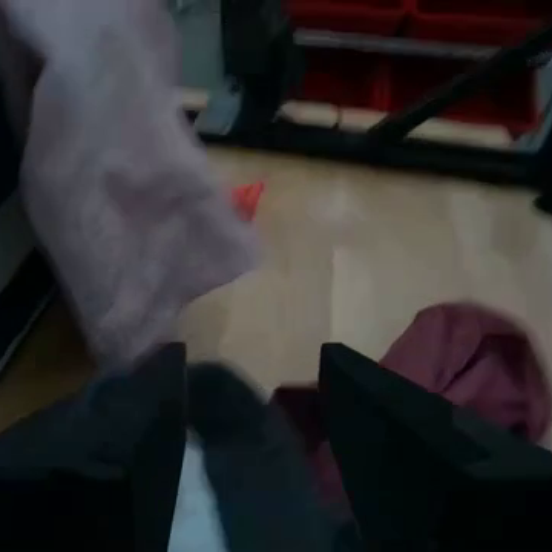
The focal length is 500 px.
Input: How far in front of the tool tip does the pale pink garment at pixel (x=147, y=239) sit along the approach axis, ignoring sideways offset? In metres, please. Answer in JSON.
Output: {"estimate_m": 0.125}
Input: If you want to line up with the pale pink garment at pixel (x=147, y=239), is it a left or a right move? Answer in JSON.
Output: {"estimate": "left"}
